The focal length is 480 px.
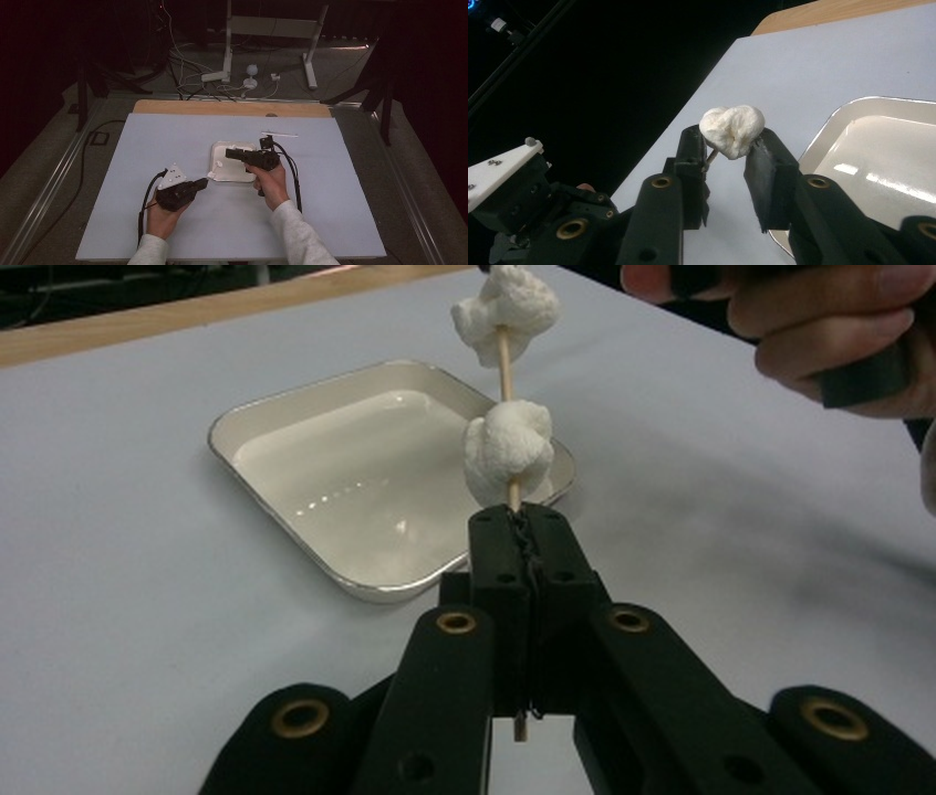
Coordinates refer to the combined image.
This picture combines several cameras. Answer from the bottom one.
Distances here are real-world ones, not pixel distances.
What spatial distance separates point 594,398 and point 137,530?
0.965 feet

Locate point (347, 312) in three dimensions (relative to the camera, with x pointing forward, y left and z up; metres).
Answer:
(0.400, 0.101, 0.183)

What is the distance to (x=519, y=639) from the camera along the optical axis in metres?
0.079

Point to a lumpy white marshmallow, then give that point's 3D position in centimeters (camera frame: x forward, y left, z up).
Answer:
[505,453], at (11.9, -1.0, 1.9)

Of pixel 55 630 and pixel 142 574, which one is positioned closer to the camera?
pixel 55 630

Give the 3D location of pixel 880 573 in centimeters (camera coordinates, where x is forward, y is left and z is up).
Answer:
(25.9, -22.4, -2.3)

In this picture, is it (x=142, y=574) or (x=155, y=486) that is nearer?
(x=142, y=574)

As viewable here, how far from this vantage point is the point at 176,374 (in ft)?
0.992

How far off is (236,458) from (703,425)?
31.0 cm

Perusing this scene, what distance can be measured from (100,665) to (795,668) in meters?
0.277

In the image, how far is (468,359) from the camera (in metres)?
0.370

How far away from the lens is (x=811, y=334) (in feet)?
0.527

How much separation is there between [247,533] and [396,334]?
231 mm

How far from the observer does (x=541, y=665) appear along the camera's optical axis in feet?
0.263

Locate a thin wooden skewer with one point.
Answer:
[505, 359]

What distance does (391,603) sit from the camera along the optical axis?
0.666ft

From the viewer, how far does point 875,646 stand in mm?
223

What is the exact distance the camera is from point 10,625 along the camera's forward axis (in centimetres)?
17.5

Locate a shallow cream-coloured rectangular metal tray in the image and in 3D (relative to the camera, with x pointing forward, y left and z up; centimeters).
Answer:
(276, 407), at (26.8, 10.7, 6.9)

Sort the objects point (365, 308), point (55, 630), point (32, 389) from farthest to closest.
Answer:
point (365, 308) > point (32, 389) > point (55, 630)
